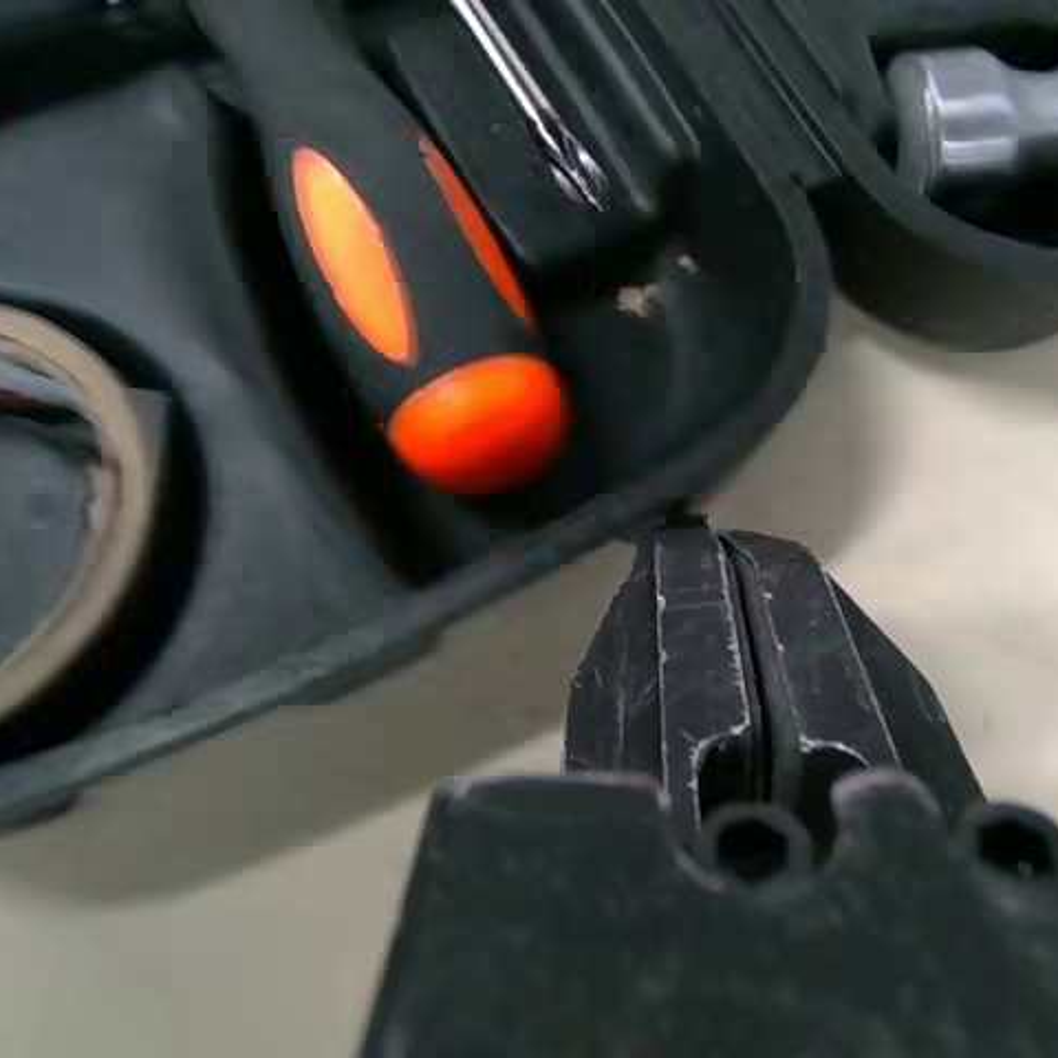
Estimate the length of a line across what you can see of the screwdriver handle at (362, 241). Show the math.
Real size ≈ 2.5 cm
Endpoints: (301, 270), (469, 191)
Size in the image = √((469 − 301)² + (270 − 191)²) = 186 px
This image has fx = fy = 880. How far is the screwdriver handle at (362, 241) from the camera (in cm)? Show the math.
Depth = focal length × real size ÷ size in the image = 880 × 2.5 ÷ 186 = 11.8 cm
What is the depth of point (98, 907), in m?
0.096
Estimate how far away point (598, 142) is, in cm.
12.4
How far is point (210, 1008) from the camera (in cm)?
9.4
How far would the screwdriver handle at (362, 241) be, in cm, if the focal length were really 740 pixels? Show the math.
Depth = focal length × real size ÷ size in the image = 740 × 2.5 ÷ 186 = 9.9 cm
